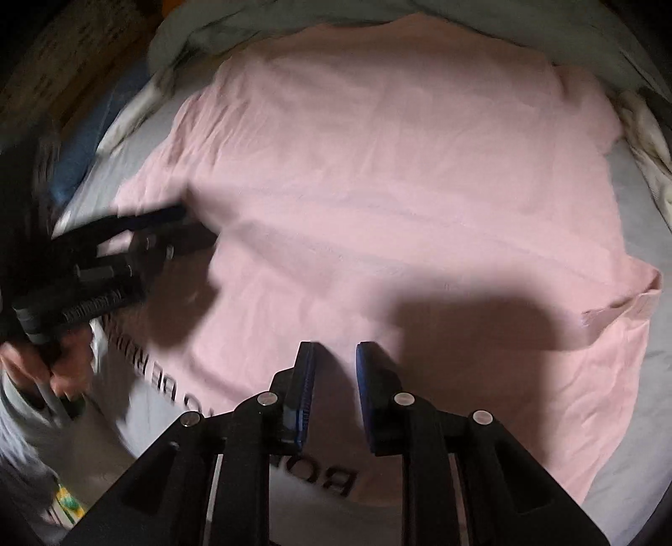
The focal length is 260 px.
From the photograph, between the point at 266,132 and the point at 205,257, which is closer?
the point at 205,257

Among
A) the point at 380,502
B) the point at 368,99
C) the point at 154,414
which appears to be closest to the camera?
the point at 380,502

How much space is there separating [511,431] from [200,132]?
391mm

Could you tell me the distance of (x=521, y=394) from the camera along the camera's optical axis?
100mm

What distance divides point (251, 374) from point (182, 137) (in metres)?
0.300

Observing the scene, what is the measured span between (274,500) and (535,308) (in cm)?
19.4

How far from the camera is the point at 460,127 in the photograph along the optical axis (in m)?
0.157

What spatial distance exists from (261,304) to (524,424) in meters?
0.169

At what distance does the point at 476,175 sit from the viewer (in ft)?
0.471

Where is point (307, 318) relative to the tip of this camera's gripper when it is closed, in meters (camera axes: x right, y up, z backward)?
(-0.016, 0.017, -0.013)

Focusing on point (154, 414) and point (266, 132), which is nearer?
point (154, 414)

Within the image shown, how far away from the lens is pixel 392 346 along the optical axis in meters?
0.127

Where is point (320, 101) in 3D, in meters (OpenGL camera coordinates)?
(-0.013, 0.175, -0.203)

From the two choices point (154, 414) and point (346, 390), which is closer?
point (346, 390)

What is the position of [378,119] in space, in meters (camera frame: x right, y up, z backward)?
(0.036, 0.134, -0.179)

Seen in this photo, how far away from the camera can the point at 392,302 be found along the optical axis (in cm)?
13.4

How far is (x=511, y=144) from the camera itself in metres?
0.140

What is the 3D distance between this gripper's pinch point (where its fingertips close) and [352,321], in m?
0.019

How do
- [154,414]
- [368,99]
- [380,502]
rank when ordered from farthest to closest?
[368,99]
[154,414]
[380,502]

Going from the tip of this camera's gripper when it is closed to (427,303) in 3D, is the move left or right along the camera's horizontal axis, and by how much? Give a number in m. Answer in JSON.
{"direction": "right", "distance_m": 0.048}

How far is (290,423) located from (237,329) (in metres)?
0.092

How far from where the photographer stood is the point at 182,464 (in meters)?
0.048

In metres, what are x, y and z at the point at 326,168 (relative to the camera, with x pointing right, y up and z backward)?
(-0.005, 0.082, -0.173)

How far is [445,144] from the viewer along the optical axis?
156 millimetres

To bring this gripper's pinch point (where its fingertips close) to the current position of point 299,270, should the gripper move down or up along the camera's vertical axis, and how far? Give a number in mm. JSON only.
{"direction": "up", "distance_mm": 44}

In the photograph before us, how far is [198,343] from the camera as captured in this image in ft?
0.510

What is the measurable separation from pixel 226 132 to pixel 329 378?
258 millimetres
